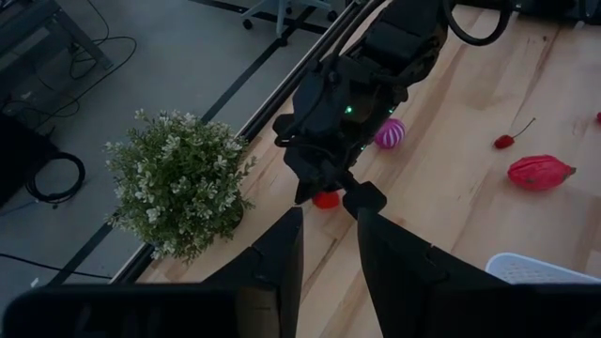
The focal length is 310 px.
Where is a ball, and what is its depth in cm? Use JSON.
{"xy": [391, 134], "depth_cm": 48.4}
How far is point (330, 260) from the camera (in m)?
0.443
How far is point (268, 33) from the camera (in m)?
2.189
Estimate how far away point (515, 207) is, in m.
0.426
